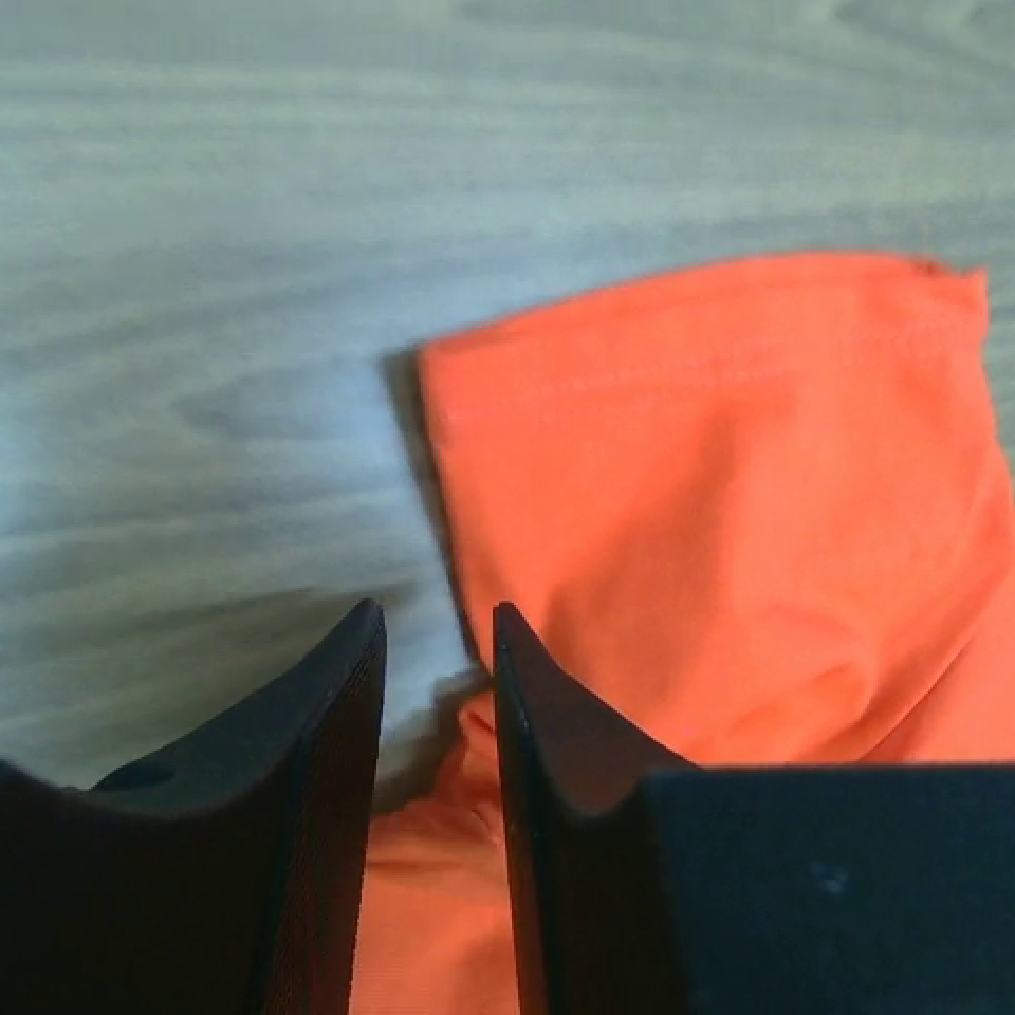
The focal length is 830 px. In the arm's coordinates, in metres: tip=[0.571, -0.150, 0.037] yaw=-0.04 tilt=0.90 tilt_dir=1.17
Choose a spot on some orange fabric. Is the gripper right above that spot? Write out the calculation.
Orange fabric: at (728, 474)
Going straight down, the gripper lands at: (403, 594)
Offset right in the picture ≈ 0.074 m
Offset up in the picture ≈ 0.024 m
Picture right, in the arm's axes = (cos(yaw), sin(yaw)) = (cos(-0.04), sin(-0.04)) = (0.999, -0.040)
Picture up, in the arm's axes = (-sin(yaw), cos(yaw)) = (0.040, 0.999)
Move = offset right · picture right + offset up · picture up = 0.074 · (0.999, -0.040) + 0.024 · (0.040, 0.999) = (0.075, 0.021) m
Goal = tip + move = (0.571, -0.150) + (0.075, 0.021) = (0.646, -0.129) m
Distance to move = √(0.075² + 0.021²) = 0.078 m
Lined up (within 0.02 m)? 0.078 ≥ 0.02, so no
